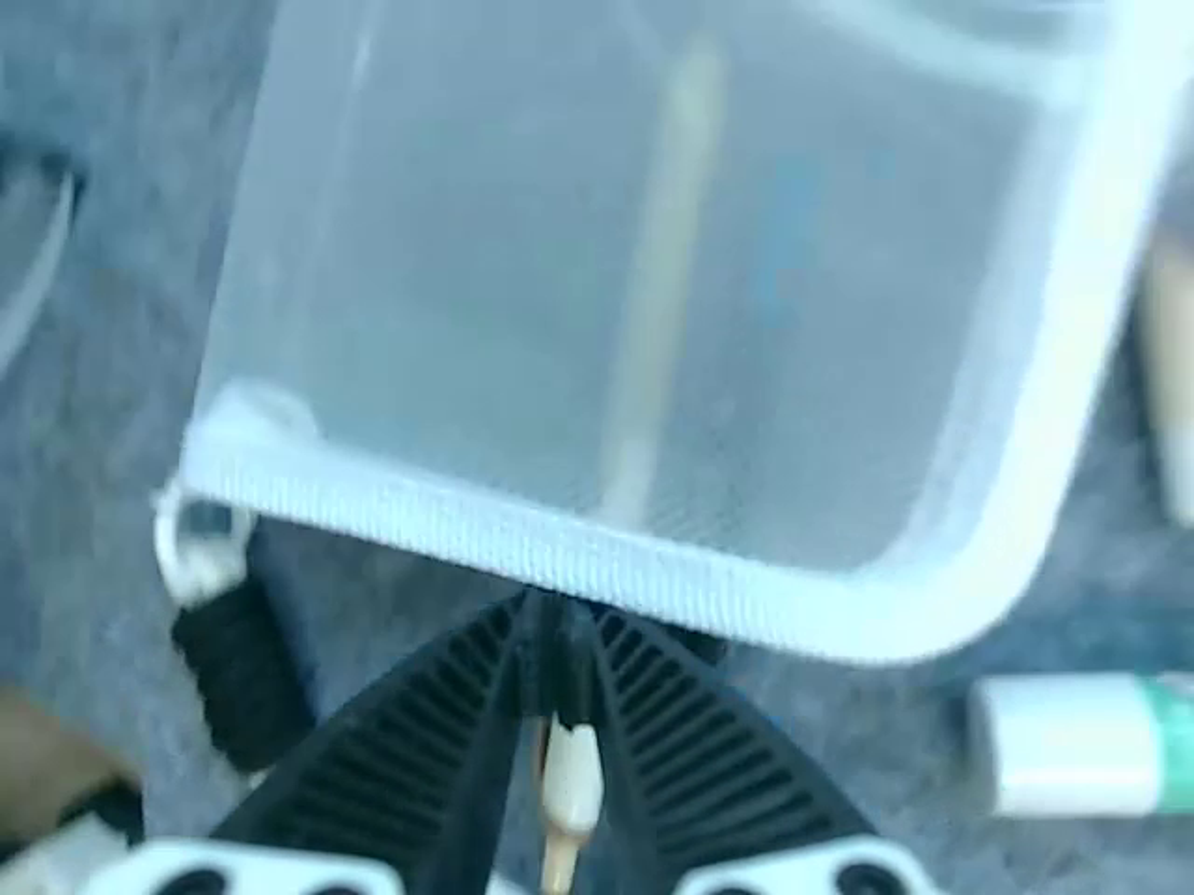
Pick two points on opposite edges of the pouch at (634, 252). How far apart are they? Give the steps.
Real size ≈ 15.3 cm
Endpoints: (245, 168), (1107, 354)
Size in the image = √((1107 - 245)² + (354 - 168)²) = 882 px
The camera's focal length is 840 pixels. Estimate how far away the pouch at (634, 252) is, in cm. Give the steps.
Distance from the camera = focal length · real size / size in the image = 840 · 15.3 / 882 = 14.6 cm
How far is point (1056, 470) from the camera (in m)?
0.131
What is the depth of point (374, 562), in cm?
15.7
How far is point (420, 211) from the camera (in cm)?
15.3
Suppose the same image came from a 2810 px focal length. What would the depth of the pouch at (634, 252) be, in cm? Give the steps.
Distance from the camera = focal length · real size / size in the image = 2810 · 15.3 / 882 = 48.7 cm
